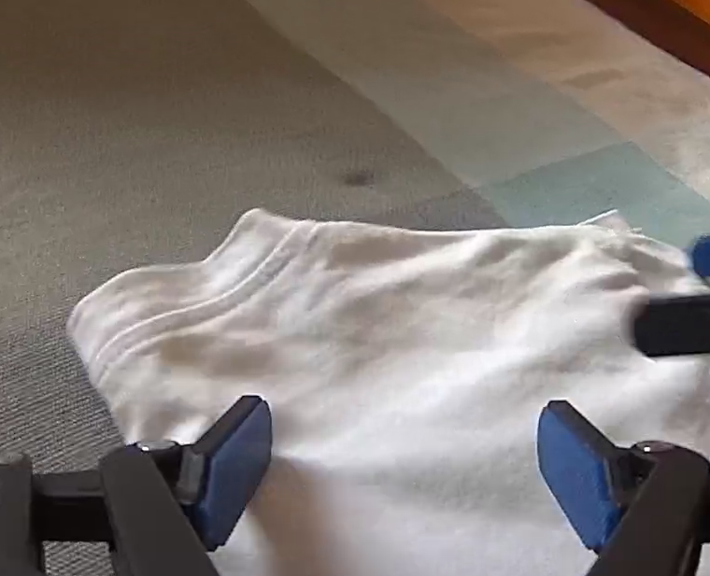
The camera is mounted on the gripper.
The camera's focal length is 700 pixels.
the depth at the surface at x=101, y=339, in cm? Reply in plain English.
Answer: Along the camera's viewing axis, the surface at x=101, y=339 is 17.4 cm out.
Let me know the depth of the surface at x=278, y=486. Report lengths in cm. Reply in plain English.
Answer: The surface at x=278, y=486 lies at roughly 16.1 cm from the camera.
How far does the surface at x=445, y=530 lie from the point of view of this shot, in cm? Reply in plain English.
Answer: The surface at x=445, y=530 is at a depth of 16.5 cm.
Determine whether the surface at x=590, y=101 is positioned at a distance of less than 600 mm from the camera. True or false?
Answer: true
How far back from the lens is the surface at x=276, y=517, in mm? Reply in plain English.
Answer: The surface at x=276, y=517 is at a depth of 152 mm.
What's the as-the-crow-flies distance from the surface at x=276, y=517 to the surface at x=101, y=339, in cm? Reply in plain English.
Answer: The Euclidean distance from the surface at x=276, y=517 to the surface at x=101, y=339 measures 6.5 cm.
